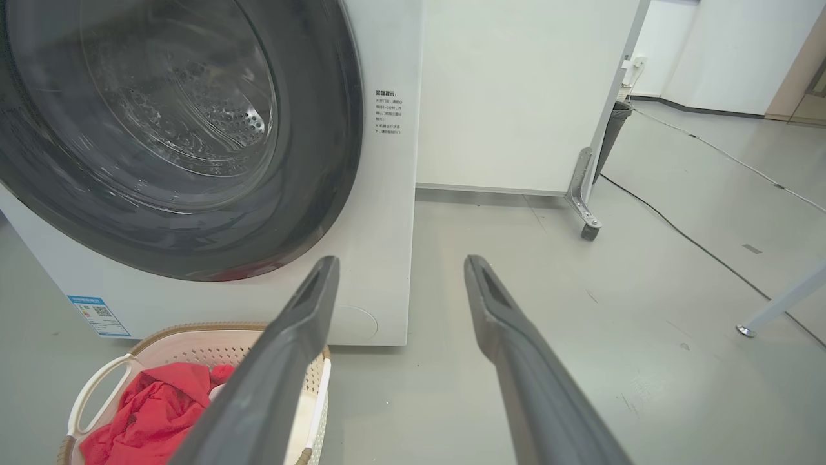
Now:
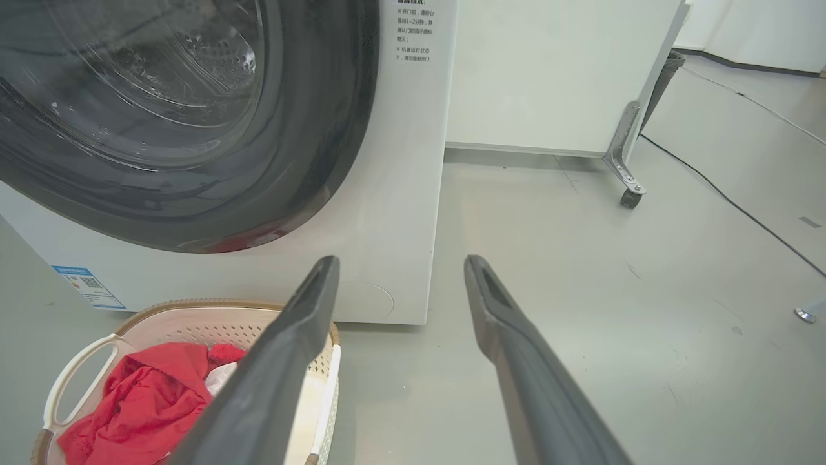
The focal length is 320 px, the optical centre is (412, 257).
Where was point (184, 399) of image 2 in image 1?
[192, 410]
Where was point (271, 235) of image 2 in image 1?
[269, 267]
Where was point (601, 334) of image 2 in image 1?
[562, 351]
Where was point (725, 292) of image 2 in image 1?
[673, 312]
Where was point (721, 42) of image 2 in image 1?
[674, 90]
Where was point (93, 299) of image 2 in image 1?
[101, 327]
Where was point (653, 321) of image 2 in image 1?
[609, 339]
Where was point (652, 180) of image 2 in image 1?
[609, 215]
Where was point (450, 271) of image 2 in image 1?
[429, 298]
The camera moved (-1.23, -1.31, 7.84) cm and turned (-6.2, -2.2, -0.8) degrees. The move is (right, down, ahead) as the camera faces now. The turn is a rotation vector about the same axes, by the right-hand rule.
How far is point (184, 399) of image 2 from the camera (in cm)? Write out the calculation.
Match in image 1: (192, 410)
Lens distortion: small
Without the rotation = (192, 410) rotated by (6.2, 2.2, 0.8) degrees = (217, 364)
Parallax in y = 364 − 399 = -35 px
Pixels from centre = 364 − 257 = 107 px
Depth = (focal length × move down − pixels from centre × move ahead) ÷ parallax = (320 × (-1.31) − 107 × 7.84) ÷ (-35) = (-419.2 − 838.88) ÷ (-35) = -1258.08 ÷ (-35) = 35.9 cm
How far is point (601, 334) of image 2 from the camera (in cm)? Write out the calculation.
Match in image 1: (562, 351)
Lens distortion: small
Without the rotation = (562, 351) rotated by (6.2, 2.2, 0.8) degrees = (572, 318)
Parallax in x = 572 − 601 = -29 px
Pixels from centre = 572 − 412 = 160 px
Depth = (focal length × move right − pixels from centre × move ahead) ÷ parallax = (320 × (-1.23) − 160 × 7.84) ÷ (-29) = (-393.6 − 1254.4) ÷ (-29) = -1648 ÷ (-29) = 56.8 cm
